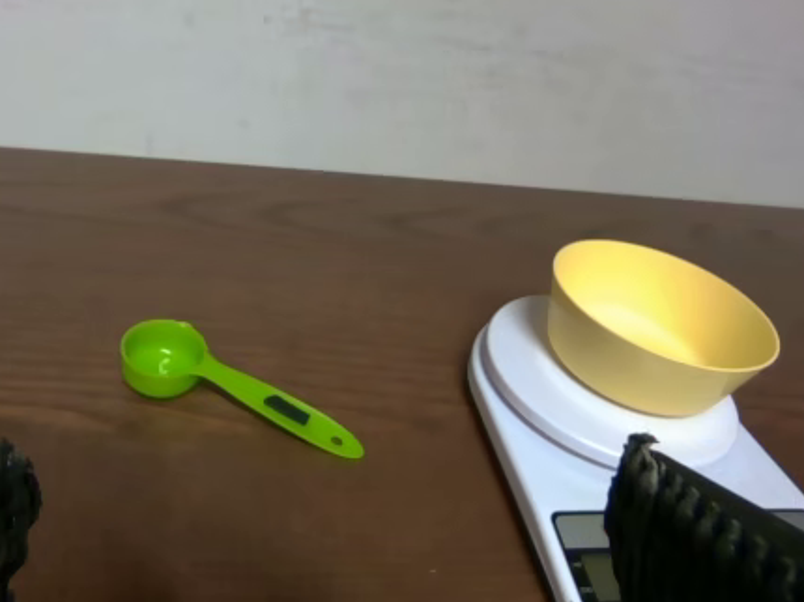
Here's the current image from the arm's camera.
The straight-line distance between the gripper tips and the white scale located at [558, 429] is 24.4 cm.
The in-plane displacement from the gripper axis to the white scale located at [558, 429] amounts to 11.6 cm right and 13.5 cm down.
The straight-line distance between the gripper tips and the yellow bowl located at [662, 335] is 34.3 cm.
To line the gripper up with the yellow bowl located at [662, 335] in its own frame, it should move 20.5 cm right and 12.8 cm down.
